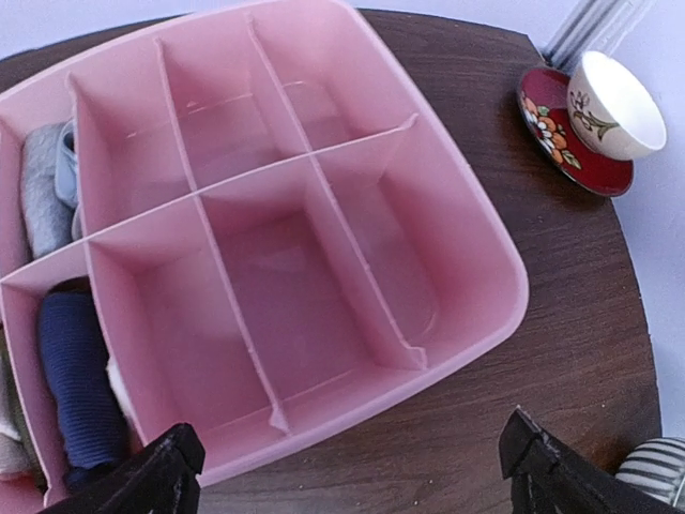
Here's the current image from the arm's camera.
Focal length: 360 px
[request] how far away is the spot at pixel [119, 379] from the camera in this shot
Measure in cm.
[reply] 12.5 centimetres
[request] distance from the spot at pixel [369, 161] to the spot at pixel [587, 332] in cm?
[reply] 22.1 centimetres
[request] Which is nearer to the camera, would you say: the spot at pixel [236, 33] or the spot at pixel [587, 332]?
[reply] The spot at pixel [236, 33]
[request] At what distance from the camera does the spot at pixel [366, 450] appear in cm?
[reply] 19.7 centimetres
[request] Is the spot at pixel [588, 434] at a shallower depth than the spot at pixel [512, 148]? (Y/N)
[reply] Y
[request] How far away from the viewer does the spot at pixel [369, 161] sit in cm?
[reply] 21.2 centimetres
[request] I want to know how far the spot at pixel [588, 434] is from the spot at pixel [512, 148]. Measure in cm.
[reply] 25.2 centimetres
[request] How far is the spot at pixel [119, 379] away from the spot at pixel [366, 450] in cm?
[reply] 14.4 centimetres
